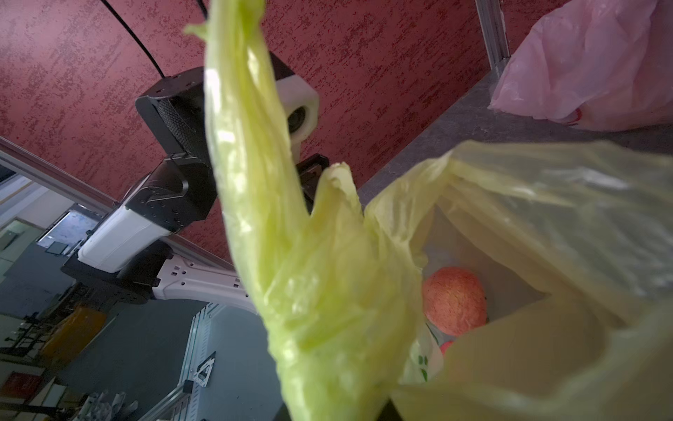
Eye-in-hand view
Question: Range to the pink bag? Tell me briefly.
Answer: 33 cm or so.

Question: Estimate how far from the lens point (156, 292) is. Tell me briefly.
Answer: Estimated at 38 cm.

